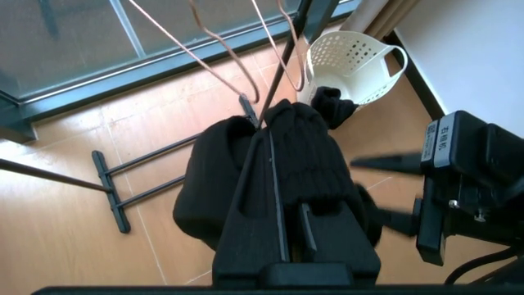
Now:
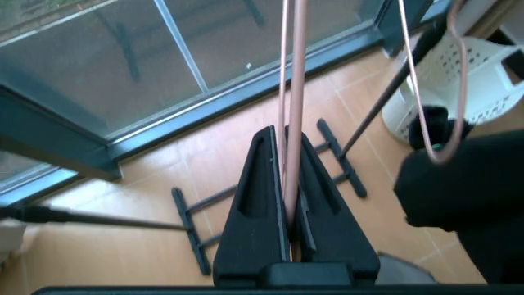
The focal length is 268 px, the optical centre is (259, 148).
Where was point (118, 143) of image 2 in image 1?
[31, 103]
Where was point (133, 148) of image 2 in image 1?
[49, 109]
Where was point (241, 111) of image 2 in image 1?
[167, 81]
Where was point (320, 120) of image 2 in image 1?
[242, 94]
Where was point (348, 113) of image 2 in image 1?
[268, 90]
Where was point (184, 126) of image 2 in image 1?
[107, 90]
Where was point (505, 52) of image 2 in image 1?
[387, 49]
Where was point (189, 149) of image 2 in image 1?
[113, 114]
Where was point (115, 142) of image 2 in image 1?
[27, 102]
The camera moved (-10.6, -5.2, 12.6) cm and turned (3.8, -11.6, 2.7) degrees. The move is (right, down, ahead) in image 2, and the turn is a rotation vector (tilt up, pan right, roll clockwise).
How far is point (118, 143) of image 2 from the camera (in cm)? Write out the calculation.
In image 1: (31, 103)
Lens distortion: small
With the camera's turn undone = (31, 103) rotated by (-3.8, 11.6, -2.7) degrees = (112, 134)
Disparity in y = 134 - 143 = -9 px, too small to triangulate
Depth by eye ≈ 127.6 cm
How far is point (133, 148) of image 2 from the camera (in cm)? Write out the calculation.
In image 1: (49, 109)
Lens distortion: small
With the camera's turn undone = (49, 109) rotated by (-3.8, 11.6, -2.7) degrees = (125, 138)
Disparity in y = 138 - 148 = -10 px
Pixels from centre = 138 - 148 = -10 px
Depth = (focal length × move down - pixels from centre × move ahead) / disparity = (268 × (-5.2) - (-10) × 12.6) / (-10) = (-1393.6 - (-126)) / (-10) = -1267.6 / (-10) = 126.8 cm
